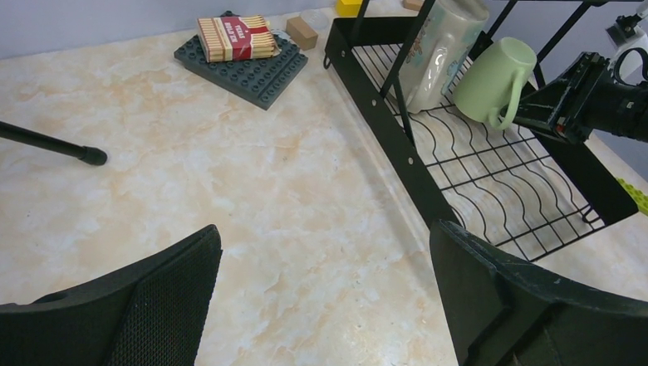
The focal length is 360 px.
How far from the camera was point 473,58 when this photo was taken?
25.63 inches

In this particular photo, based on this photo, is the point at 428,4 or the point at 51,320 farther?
the point at 428,4

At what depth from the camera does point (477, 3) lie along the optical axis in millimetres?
441

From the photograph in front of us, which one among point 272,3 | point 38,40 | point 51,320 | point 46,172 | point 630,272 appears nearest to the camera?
point 51,320

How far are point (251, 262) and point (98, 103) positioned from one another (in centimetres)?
26.9

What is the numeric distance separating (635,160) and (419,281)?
52.4 cm

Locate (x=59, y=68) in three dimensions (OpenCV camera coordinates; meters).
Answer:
(-0.324, -0.141, 0.441)

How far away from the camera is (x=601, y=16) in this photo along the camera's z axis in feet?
2.058

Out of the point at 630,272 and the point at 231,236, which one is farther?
the point at 630,272

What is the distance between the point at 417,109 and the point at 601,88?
0.214 metres

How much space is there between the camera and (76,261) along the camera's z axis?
33.1 centimetres

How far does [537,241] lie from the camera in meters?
0.476

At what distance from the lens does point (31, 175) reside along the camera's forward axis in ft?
1.191

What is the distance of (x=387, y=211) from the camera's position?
1.459 feet

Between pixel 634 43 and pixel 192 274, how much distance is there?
1.751 ft

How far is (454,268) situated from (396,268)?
0.296 meters

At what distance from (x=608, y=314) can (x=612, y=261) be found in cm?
57.1

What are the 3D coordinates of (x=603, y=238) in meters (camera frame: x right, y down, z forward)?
(0.407, 0.081, 0.510)

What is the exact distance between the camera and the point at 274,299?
355 mm

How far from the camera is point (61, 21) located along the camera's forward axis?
0.434 m

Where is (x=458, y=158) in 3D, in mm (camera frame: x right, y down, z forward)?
(195, -35, 518)

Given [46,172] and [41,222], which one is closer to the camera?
[41,222]

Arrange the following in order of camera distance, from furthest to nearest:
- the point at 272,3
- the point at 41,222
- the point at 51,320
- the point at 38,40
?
the point at 272,3 → the point at 38,40 → the point at 41,222 → the point at 51,320
